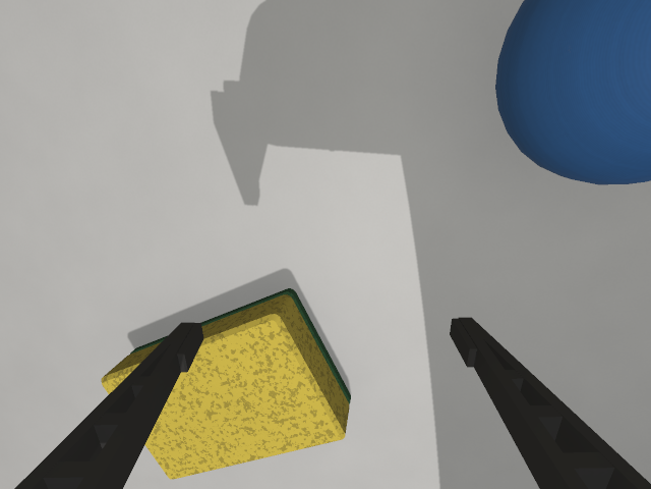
1. camera to the ball seen at column 580, row 88 distance pls
[centimeters] A rough figure will do.
around 8 cm
2. What is the depth value of the sponge seen at column 247, row 390, in centimeters? A rough figure will do.
around 17 cm
3. How do point column 326, row 297 and point column 445, row 174 compare, which is closer to the camera?
point column 445, row 174
4. Which has the larger distance to the camera, point column 550, row 243 or point column 254, row 290?
point column 254, row 290
